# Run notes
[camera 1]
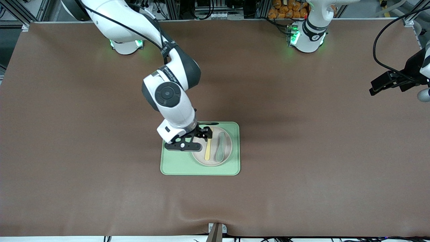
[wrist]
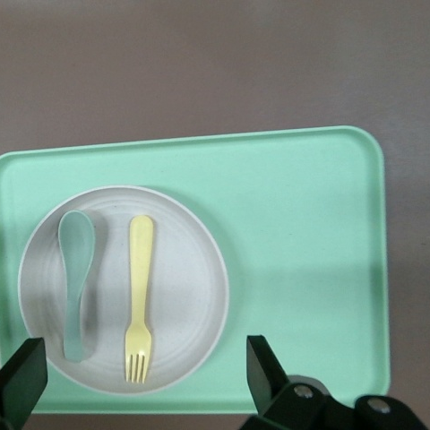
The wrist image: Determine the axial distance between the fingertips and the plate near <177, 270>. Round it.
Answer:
7 inches.
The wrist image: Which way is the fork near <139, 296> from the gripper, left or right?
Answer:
Left.
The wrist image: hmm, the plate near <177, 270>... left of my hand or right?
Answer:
Right.
